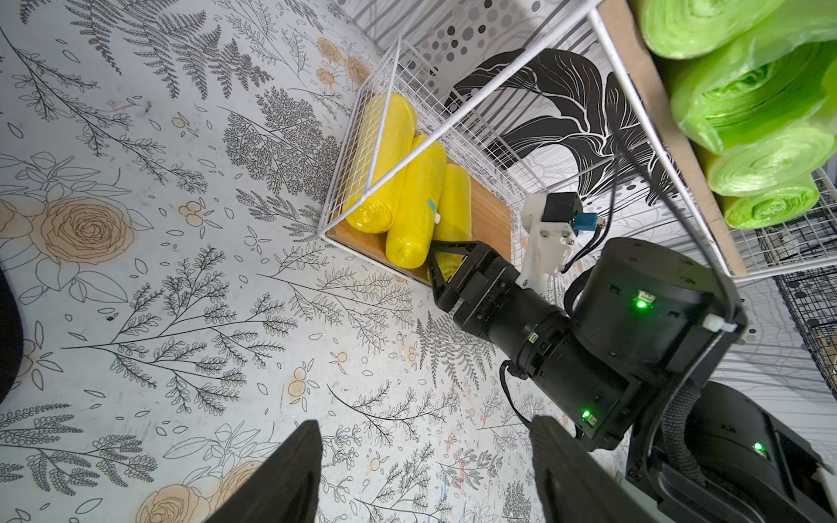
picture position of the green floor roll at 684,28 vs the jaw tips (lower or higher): higher
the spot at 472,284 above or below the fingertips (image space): above
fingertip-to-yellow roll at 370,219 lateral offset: 1.9 inches left
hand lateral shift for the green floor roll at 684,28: 3.7 inches right
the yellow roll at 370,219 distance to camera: 10.8 inches
